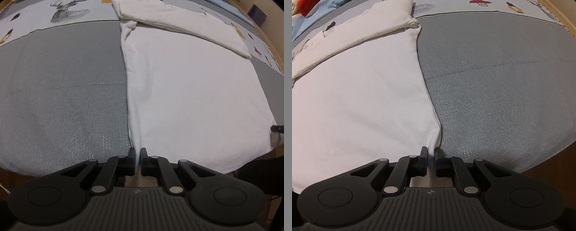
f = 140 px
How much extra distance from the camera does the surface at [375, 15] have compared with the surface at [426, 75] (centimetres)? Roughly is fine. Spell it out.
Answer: Eight centimetres
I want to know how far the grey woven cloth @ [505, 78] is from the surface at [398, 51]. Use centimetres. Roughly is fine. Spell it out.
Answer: Twenty centimetres
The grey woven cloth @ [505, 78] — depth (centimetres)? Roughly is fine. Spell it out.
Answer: Twenty centimetres
